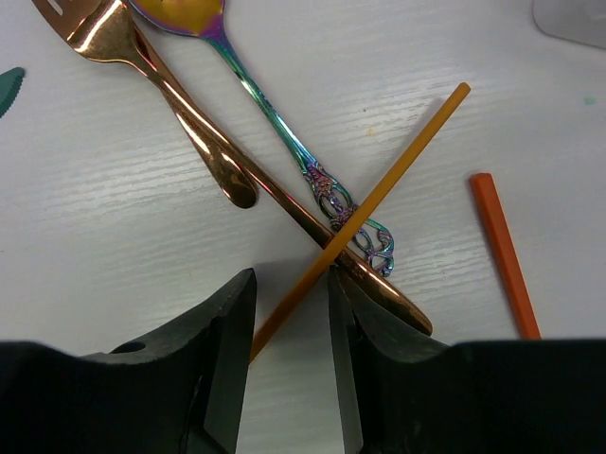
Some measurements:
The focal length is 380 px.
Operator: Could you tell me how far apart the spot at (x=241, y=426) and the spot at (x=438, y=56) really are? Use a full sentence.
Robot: The real-world distance between the spot at (x=241, y=426) and the spot at (x=438, y=56) is approximately 0.168 metres.
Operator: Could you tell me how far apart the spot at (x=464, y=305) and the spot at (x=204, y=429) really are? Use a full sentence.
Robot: The real-world distance between the spot at (x=464, y=305) and the spot at (x=204, y=429) is approximately 0.113 metres.
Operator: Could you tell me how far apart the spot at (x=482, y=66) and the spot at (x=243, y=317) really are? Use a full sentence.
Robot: The real-world distance between the spot at (x=482, y=66) and the spot at (x=243, y=317) is approximately 0.122 metres.
